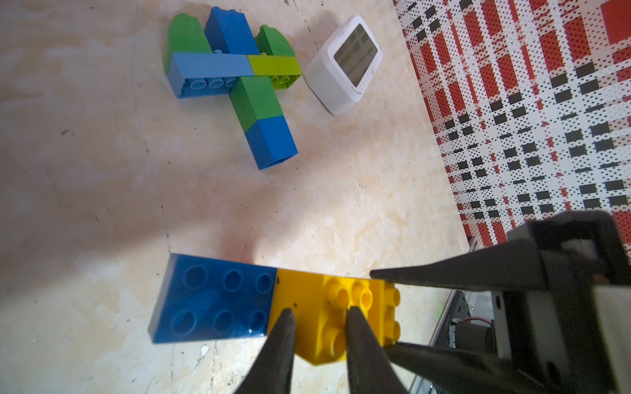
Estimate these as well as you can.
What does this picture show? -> A black gripper is at some yellow toy bricks next to a blue one on a light surface, with more toy bricks and a small white device nearby.
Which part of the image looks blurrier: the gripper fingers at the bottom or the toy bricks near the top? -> The gripper fingers
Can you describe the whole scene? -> Toy building bricks in blue, green and yellow lie on a pale, marked surface, with a group of them arranged near the top beside a small white device with a grey screen. A black gripper reaches in from the lower right towards the yellow bricks. A perforated surface with a red, black and white checked pattern fills the upper right.
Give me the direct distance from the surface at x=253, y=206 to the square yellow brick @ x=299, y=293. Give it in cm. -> 14
